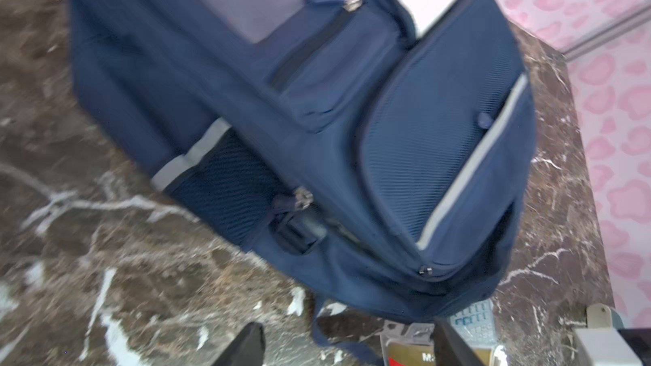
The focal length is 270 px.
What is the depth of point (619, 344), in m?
0.14
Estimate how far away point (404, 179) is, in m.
0.21
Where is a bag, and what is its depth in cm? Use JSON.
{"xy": [306, 78], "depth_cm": 17.3}
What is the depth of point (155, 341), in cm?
20.5
